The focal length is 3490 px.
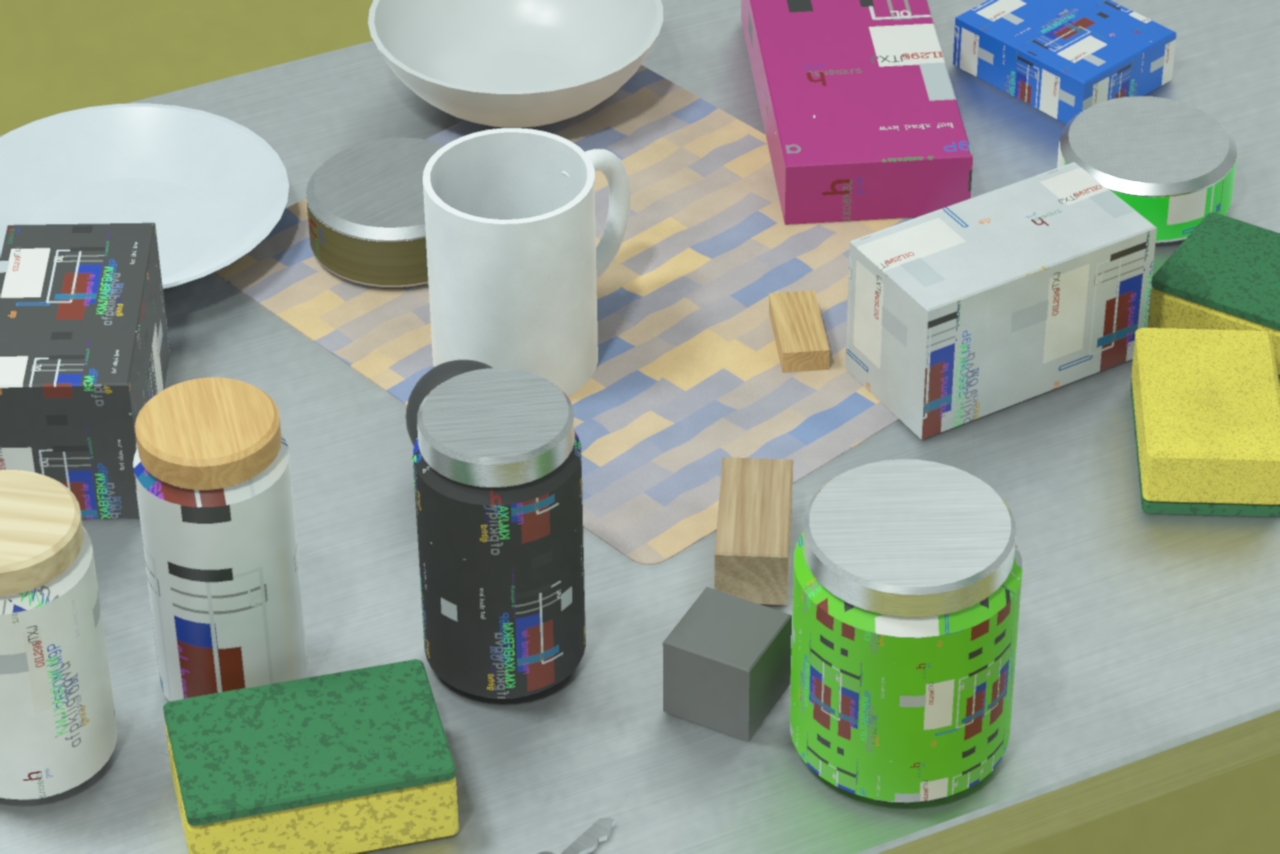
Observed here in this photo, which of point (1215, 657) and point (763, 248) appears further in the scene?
point (763, 248)

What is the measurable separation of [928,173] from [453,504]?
0.41m

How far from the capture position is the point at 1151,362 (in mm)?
1543

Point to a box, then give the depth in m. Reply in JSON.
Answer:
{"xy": [80, 355], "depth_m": 1.486}

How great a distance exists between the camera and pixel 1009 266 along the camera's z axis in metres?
1.53

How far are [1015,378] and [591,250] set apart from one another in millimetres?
198

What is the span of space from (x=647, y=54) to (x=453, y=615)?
442 mm

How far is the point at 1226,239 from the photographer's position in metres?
1.62

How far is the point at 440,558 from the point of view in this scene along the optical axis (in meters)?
1.38

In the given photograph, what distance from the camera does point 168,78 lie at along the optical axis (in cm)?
318.5

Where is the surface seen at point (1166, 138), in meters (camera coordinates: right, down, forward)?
(0.254, -0.139, 1.682)

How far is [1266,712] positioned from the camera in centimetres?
141.4

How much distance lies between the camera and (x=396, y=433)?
1561 mm

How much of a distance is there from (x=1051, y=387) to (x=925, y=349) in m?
0.09

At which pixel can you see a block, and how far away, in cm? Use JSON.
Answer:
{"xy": [727, 663], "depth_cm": 138.1}

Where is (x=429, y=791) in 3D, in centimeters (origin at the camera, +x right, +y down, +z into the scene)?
(-8.1, 14.0, 134.0)

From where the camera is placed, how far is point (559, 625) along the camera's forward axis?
1402 millimetres

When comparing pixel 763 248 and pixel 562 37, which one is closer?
pixel 763 248

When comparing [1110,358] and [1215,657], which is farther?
[1110,358]
